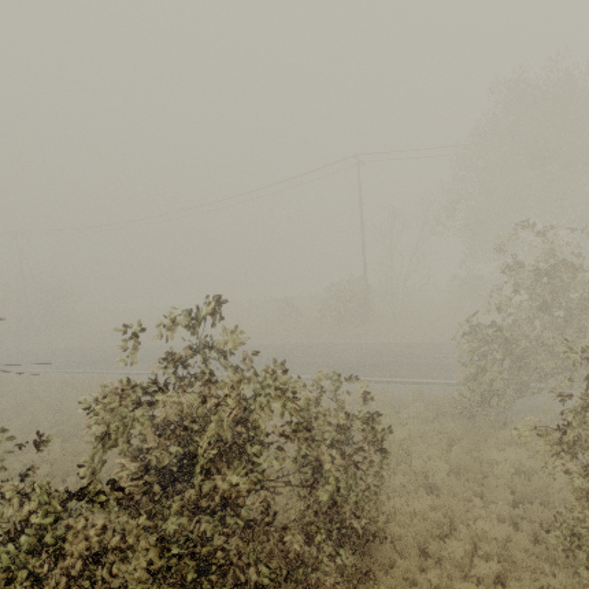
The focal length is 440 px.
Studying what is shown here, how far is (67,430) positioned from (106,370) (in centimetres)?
1074

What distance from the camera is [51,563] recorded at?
4.10 meters

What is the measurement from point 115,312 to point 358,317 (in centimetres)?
3494

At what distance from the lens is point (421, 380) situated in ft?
62.3

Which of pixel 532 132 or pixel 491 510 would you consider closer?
pixel 491 510

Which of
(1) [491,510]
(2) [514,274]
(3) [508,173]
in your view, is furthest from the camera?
(3) [508,173]

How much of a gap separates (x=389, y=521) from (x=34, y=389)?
21991 mm

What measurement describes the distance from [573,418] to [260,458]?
453 centimetres

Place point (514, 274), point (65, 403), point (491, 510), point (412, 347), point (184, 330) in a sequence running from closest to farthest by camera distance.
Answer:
point (491, 510) → point (514, 274) → point (65, 403) → point (412, 347) → point (184, 330)

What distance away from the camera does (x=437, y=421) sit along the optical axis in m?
15.2

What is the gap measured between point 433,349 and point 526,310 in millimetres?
10067

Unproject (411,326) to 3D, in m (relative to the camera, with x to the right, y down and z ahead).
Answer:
(7.75, 2.36, 29.81)

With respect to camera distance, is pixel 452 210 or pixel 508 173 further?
pixel 508 173

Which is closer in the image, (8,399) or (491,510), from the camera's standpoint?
(491,510)

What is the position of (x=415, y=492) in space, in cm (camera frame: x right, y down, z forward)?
(311, 516, 1103)

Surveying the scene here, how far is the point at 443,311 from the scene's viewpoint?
34340mm

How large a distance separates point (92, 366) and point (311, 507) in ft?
83.0

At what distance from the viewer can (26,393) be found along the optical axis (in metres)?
22.9

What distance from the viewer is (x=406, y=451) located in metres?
13.3

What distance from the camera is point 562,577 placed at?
752 centimetres

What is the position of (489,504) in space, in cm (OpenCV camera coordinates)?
(461, 503, 1020)

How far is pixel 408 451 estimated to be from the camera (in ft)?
43.5
